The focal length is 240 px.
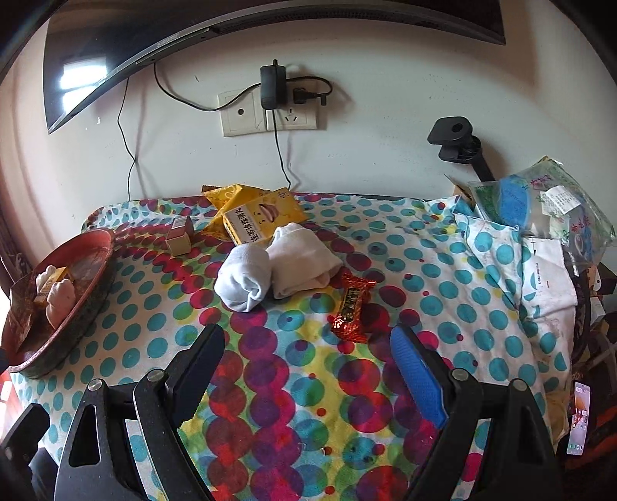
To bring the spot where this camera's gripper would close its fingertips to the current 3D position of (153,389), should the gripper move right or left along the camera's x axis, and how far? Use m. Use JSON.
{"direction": "left", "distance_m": 0.053}

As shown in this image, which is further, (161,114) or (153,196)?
(153,196)

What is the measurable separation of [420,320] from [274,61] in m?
0.395

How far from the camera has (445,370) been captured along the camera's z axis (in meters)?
0.072

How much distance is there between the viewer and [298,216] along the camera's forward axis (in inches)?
10.82

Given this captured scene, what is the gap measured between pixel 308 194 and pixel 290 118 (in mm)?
140

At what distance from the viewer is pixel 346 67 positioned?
0.278m

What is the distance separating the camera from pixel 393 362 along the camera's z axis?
16.8cm

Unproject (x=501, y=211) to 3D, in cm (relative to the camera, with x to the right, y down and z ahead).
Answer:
(28.4, -7.4, 25.7)

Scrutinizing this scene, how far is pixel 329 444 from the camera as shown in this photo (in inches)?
4.89

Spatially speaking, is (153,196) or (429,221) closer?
(429,221)

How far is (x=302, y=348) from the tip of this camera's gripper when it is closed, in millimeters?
68

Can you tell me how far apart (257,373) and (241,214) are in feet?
0.553

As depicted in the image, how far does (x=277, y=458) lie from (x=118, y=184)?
67.4 cm

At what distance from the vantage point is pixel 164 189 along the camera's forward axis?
1.497 ft

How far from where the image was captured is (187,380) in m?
0.070

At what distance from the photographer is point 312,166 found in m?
0.397

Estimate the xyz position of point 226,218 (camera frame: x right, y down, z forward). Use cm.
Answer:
(-9.0, -4.8, 25.0)

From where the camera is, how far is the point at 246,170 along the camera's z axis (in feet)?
1.363

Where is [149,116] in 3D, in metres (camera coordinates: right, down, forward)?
(-0.331, -0.304, 0.345)

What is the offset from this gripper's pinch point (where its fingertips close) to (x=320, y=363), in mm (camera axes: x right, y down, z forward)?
(9, 44, 46)

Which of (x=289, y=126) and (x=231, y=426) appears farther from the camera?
(x=289, y=126)

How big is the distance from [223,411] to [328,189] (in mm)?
382

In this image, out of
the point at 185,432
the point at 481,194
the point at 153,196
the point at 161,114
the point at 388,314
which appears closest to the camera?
the point at 185,432

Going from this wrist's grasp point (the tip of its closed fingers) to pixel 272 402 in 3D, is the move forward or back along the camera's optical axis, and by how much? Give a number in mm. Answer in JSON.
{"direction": "forward", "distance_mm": 22}

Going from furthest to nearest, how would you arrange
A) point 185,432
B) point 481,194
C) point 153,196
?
point 153,196
point 481,194
point 185,432

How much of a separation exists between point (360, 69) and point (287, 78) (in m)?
0.117
